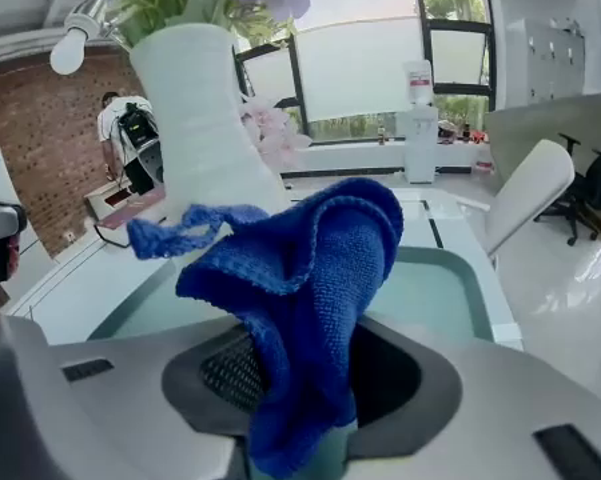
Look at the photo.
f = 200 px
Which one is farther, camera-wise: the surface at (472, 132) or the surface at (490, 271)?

The surface at (472, 132)

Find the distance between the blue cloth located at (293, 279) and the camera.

~3.3 inches

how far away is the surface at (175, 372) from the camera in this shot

~2.1 inches

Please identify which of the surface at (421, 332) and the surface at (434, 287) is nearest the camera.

The surface at (421, 332)

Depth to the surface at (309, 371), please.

~3.5 inches

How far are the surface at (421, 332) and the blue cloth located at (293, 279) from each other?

~2.3 inches

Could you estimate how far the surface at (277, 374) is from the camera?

~3.5 inches

